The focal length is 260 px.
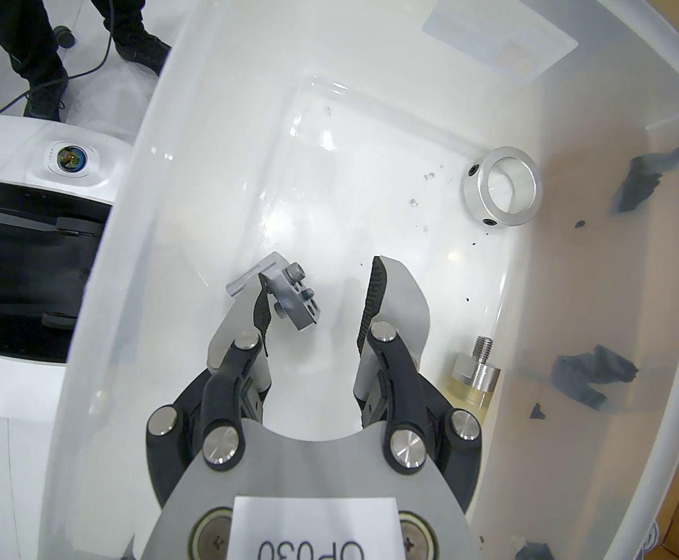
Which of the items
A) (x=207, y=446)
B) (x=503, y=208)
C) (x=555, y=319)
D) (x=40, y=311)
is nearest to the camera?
(x=207, y=446)

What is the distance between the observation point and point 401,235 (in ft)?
0.502

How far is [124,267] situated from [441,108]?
203mm

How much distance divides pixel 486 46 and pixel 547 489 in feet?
0.695

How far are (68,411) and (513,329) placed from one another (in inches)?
10.29

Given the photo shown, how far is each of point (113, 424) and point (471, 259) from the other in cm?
23.0

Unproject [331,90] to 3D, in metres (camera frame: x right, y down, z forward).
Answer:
(0.003, -0.109, 0.143)

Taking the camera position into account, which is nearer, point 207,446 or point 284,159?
point 207,446

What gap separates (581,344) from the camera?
4.68 inches

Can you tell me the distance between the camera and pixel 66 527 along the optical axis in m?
0.136

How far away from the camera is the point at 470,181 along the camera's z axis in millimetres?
151

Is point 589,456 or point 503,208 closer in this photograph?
point 589,456

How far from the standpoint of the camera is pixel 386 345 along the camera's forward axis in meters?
0.083

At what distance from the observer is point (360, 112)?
0.147 meters

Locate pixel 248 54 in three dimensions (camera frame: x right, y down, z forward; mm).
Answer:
(-43, -126, 137)

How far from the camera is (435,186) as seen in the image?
0.155 metres

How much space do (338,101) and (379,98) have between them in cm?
2.5

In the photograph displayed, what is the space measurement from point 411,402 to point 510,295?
0.137 m

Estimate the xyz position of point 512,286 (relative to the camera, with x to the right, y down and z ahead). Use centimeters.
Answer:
(12.1, 0.4, 16.1)

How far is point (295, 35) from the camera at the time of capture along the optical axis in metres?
0.137

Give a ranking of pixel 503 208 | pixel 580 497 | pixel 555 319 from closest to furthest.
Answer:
1. pixel 580 497
2. pixel 555 319
3. pixel 503 208

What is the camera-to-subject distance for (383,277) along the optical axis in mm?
104

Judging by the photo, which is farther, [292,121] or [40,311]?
[40,311]
